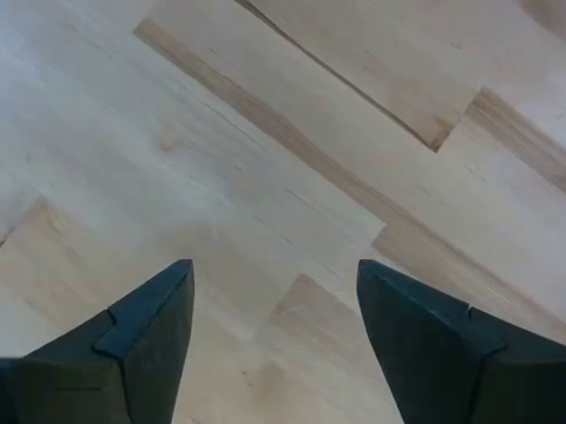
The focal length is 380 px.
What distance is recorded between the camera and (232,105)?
185 millimetres

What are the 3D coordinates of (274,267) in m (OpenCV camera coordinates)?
(-0.005, 0.027, 0.187)

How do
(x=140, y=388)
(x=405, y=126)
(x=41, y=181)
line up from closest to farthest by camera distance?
(x=140, y=388), (x=41, y=181), (x=405, y=126)

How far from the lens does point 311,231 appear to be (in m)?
0.190

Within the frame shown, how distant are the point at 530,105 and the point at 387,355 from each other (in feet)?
0.576

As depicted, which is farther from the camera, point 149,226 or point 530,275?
point 530,275

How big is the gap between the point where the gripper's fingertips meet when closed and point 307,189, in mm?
86

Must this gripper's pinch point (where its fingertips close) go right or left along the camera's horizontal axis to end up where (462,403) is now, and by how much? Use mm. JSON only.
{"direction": "right", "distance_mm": 29}

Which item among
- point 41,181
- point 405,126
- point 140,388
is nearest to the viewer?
point 140,388

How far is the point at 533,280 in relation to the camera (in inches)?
8.06

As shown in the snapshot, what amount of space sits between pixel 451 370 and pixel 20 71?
0.208 meters

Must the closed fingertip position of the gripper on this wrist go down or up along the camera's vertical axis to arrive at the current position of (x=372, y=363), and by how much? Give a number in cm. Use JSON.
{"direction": "down", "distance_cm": 5.7}

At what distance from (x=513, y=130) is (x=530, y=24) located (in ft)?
0.182

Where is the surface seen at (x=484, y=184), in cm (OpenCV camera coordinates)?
(10.1, -1.4, 20.2)

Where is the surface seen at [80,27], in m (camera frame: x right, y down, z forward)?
(-0.097, -0.089, 0.176)

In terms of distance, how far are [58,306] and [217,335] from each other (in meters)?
0.077

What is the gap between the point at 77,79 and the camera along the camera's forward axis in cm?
17.5

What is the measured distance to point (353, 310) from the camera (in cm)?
19.2

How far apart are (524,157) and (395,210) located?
73 millimetres

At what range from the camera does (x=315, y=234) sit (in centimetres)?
19.0

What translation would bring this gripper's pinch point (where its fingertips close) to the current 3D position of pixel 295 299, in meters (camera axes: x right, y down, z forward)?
(0.005, 0.025, 0.079)

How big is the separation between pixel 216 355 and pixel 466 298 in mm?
128

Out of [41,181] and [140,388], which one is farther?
[41,181]

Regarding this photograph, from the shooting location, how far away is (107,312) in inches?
2.71

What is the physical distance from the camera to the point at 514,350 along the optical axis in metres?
0.064

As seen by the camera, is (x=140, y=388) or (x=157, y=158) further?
(x=157, y=158)

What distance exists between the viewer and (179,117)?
18.2 cm
